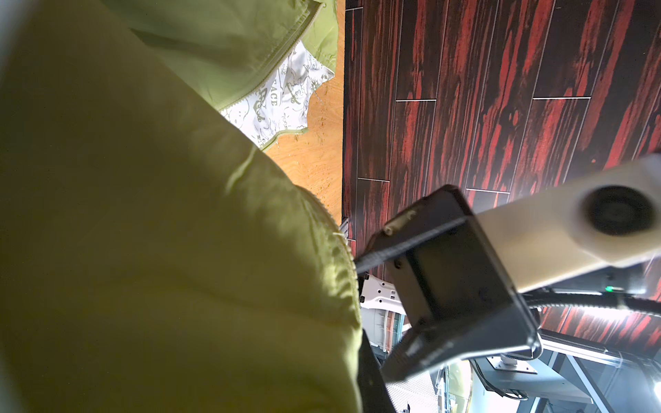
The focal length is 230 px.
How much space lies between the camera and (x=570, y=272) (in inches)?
4.63

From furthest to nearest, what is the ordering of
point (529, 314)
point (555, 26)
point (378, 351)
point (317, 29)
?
point (378, 351) > point (555, 26) > point (317, 29) > point (529, 314)

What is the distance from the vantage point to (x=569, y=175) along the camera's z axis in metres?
0.597

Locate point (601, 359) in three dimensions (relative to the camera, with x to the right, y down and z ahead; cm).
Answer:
(77.5, 41.2, 68.6)

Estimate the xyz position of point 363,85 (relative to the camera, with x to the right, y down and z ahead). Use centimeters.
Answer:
(6.8, -35.2, 69.9)

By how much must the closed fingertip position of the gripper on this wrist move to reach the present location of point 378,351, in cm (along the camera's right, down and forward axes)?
(15.4, 48.9, 85.6)

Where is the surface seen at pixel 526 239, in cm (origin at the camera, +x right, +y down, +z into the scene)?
(10.1, 1.5, 12.6)

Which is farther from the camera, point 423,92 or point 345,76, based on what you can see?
point 345,76

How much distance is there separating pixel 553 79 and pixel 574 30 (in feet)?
0.306

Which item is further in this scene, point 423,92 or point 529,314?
point 423,92

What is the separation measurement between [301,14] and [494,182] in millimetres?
625

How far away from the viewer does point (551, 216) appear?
0.397 feet

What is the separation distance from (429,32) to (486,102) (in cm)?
23.0

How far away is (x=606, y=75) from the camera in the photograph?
52.2 centimetres

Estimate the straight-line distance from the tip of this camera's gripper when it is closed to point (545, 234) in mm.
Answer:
118

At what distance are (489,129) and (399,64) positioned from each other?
29.7 cm

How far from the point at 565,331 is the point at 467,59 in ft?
2.684

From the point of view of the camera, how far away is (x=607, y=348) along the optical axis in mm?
684

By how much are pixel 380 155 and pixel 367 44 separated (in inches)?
11.62

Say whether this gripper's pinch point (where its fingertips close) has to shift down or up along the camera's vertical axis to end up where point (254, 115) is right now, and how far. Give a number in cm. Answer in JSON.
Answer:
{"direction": "up", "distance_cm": 17.0}

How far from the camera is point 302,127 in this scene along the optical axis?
0.452 m

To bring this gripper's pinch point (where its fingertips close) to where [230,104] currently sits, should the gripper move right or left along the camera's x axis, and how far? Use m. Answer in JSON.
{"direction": "left", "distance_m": 0.122}

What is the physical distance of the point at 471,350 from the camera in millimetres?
134

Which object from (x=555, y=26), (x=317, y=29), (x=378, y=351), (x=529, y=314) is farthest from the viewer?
(x=378, y=351)

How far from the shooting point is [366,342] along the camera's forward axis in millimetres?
86

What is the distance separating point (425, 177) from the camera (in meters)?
0.718
